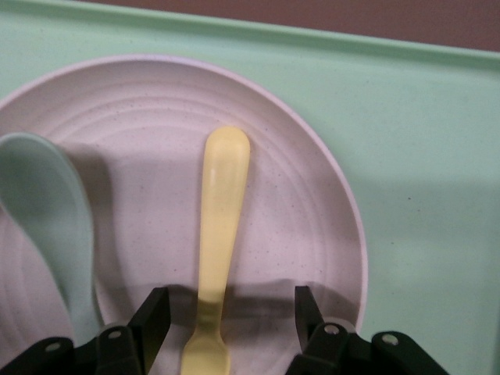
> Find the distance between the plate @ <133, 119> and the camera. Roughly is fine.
Looks like 6 inches.
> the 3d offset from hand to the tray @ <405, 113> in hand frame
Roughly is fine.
Roughly 4 inches to the right, 4 inches up and 0 inches forward.
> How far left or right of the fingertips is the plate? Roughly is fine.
2 inches to the left, more or less.
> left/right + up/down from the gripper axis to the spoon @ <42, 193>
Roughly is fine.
3 inches to the left and 2 inches up in the gripper frame.
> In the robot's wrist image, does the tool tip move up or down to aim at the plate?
Up, as the camera sees it.
